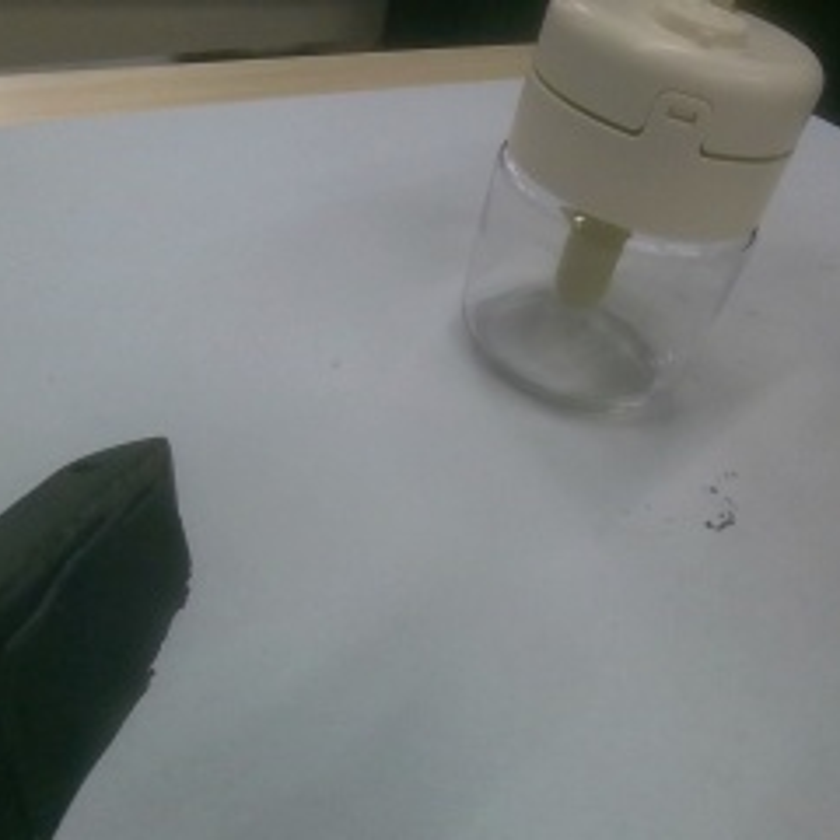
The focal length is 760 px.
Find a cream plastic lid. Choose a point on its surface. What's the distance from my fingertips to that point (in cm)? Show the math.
Where the fingertips would meet: at (513, 464), depth ≈ 11.2 cm
Cream plastic lid: at (673, 85), depth ≈ 18.2 cm
Forward = object depth - fingertip depth = 18.2 - 11.2 = 7.0 cm
Right of the fingertips ≈ 4.5 cm
Down from the fingertips ≈ -8.7 cm
Straight-line distance = √(forward² + right² + down²) = √(7.0² + 4.5² + (-8.7)²) = 12.0 cm
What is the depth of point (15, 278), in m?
0.245
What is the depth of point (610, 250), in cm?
21.0
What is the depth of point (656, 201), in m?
0.197
